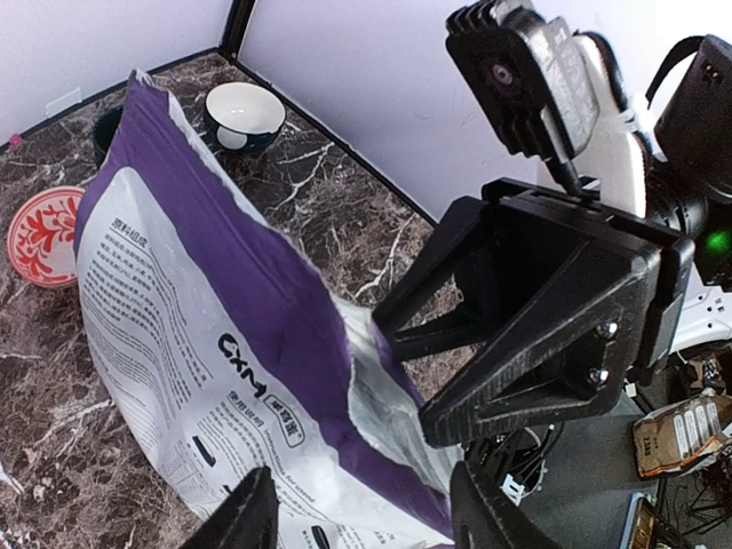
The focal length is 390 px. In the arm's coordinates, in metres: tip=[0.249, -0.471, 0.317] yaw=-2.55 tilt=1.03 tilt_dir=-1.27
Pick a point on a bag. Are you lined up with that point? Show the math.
Bag: pixel (232, 363)
Spot straight below the gripper: (297, 486)
Error right in the image ≈ -0.031 m
Error up in the image ≈ 0.047 m
Image right, in the arm's axes = (cos(yaw), sin(yaw)) = (cos(-2.55), sin(-2.55)) = (-0.830, -0.558)
Image up, in the arm's axes = (-sin(yaw), cos(yaw)) = (0.558, -0.830)
Move = error right × image right + error up × image up = -0.031 × (-0.830, -0.558) + 0.047 × (0.558, -0.830) = (0.052, -0.022) m
New position = tip + move = (0.249, -0.471) + (0.052, -0.022) = (0.301, -0.493) m
Length of the move = √(0.052² + (-0.022)²) = 0.056 m
Lined up (within 0.02 m)? 0.056 ≥ 0.02, so no
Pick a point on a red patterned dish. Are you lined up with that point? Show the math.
Red patterned dish: pixel (44, 225)
Spot straight below the gripper: (297, 486)
Error right in the image ≈ -0.246 m
Error up in the image ≈ 0.216 m
Image right, in the arm's axes = (cos(yaw), sin(yaw)) = (cos(-2.55), sin(-2.55)) = (-0.830, -0.558)
Image up, in the arm's axes = (-sin(yaw), cos(yaw)) = (0.558, -0.830)
Move = error right × image right + error up × image up = -0.246 × (-0.830, -0.558) + 0.216 × (0.558, -0.830) = (0.325, -0.042) m
New position = tip + move = (0.249, -0.471) + (0.325, -0.042) = (0.574, -0.513) m
Length of the move = √(0.325² + (-0.042)²) = 0.328 m
Lined up (within 0.02 m)? 0.328 ≥ 0.02, so no
